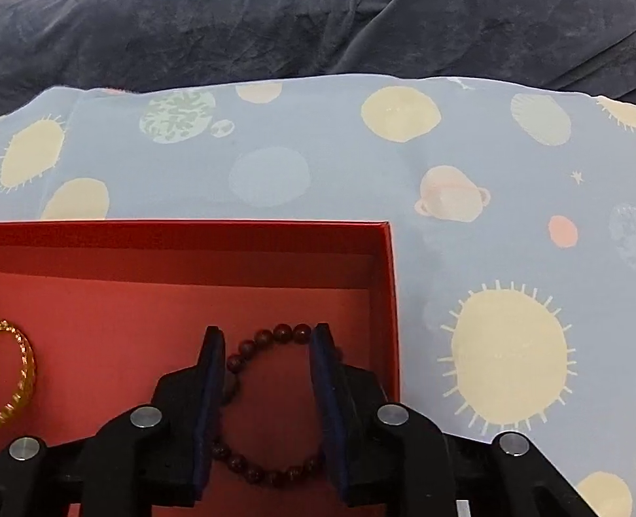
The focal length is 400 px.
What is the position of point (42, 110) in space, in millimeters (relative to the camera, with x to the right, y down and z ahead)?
(-213, -116, 249)

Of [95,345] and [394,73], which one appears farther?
[394,73]

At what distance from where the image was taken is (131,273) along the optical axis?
0.169 m

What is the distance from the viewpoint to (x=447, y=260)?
18.0 cm

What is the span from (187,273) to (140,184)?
79 mm

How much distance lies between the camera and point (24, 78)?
565 millimetres

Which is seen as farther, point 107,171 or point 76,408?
point 107,171

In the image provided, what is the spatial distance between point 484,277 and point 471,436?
7.1 cm

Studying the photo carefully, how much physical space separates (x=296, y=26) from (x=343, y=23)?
0.247 feet

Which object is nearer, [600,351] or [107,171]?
[600,351]

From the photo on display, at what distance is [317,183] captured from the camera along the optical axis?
0.673 ft

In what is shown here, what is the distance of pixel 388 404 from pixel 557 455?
111 millimetres

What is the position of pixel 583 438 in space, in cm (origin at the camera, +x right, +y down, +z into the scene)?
(11.9, 7.9, 13.8)

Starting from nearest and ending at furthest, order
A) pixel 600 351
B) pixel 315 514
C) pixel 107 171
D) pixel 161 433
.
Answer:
1. pixel 161 433
2. pixel 315 514
3. pixel 600 351
4. pixel 107 171

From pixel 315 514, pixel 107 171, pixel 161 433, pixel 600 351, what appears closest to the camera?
pixel 161 433

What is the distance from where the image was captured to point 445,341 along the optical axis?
16.2 cm

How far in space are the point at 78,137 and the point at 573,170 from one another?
319 mm

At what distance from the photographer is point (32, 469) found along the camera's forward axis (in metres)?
0.055

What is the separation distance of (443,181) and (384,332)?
10.6 cm

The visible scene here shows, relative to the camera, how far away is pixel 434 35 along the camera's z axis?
581 millimetres

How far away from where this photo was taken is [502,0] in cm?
52.1

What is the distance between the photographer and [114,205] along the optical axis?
203mm

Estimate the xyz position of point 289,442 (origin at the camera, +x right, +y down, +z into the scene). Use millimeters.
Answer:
(-9, 70, 144)
